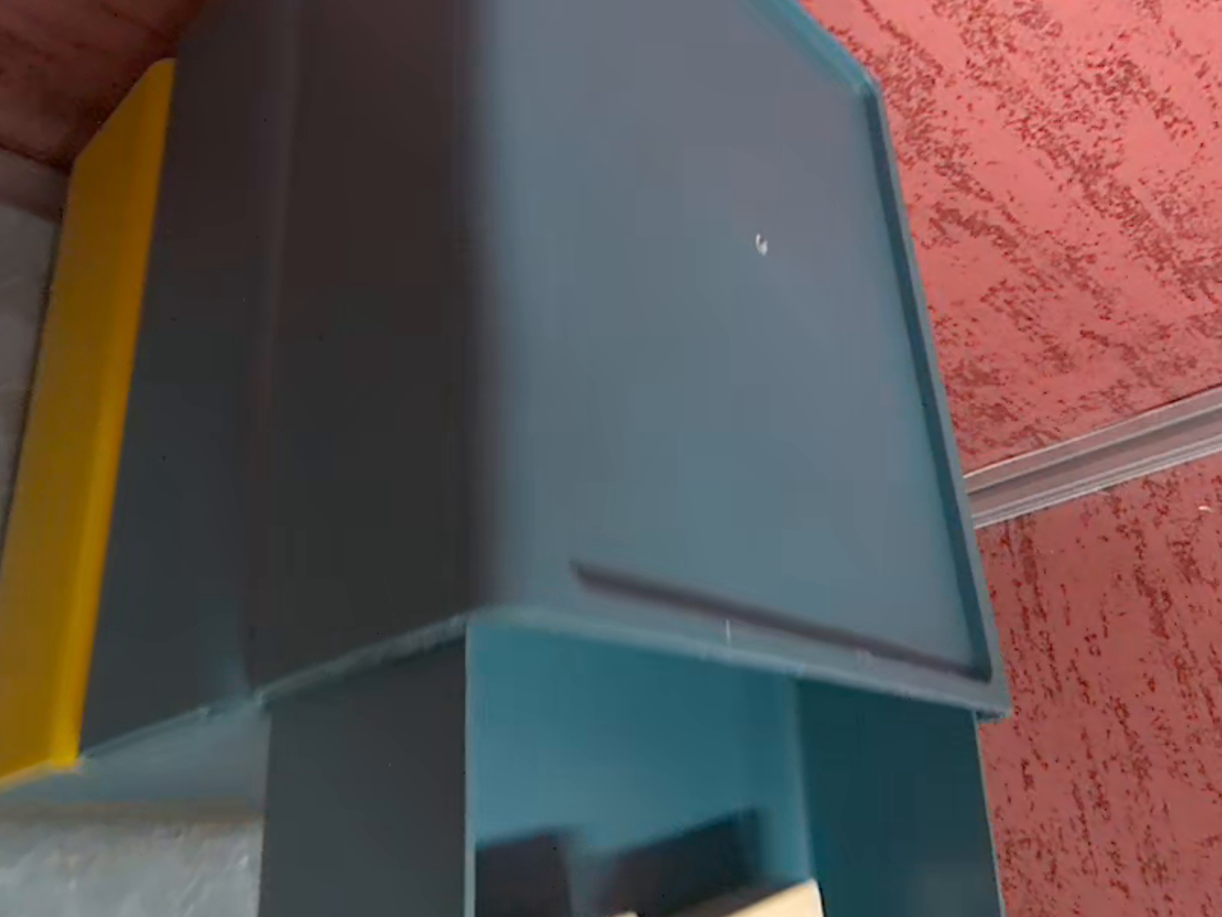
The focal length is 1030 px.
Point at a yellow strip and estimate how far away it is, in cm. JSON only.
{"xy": [43, 625], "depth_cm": 26.4}
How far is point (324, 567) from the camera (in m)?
0.18
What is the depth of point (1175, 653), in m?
0.72
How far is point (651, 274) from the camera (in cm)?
21.1
